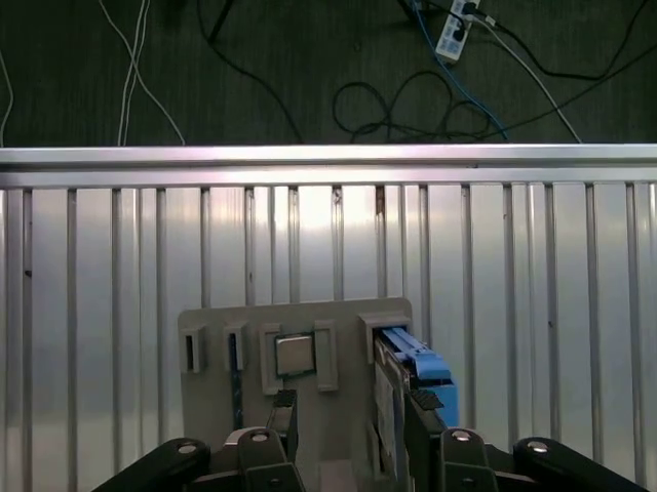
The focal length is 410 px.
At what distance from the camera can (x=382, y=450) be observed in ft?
1.046

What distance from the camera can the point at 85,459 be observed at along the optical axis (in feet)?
1.177

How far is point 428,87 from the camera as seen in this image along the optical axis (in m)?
1.239

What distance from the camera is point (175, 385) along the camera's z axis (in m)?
0.364

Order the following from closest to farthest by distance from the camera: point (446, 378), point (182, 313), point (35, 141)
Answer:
point (446, 378), point (182, 313), point (35, 141)

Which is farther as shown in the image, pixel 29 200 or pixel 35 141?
pixel 35 141

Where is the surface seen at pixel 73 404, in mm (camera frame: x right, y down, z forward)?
(-228, 139, 364)

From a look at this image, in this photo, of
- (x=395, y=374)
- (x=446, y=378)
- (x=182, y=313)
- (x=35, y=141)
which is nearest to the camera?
(x=446, y=378)

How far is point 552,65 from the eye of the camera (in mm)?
1258

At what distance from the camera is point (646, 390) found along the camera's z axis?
14.89 inches

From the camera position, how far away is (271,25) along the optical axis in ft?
4.024

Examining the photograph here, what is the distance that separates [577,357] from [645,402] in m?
0.077

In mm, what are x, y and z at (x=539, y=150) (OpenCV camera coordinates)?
(200, -94, 379)

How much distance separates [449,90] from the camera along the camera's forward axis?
4.071 ft

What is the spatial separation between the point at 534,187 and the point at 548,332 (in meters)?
0.138

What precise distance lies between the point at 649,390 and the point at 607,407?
0.143ft

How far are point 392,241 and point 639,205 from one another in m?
0.240

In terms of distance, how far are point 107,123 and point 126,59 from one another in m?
0.203

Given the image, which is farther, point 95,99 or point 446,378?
point 95,99

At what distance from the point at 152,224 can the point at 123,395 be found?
15.5 cm

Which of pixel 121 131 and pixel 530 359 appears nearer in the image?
pixel 530 359

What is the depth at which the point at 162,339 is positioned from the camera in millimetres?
366

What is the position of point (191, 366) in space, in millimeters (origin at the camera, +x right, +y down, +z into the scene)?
(-112, 97, 339)
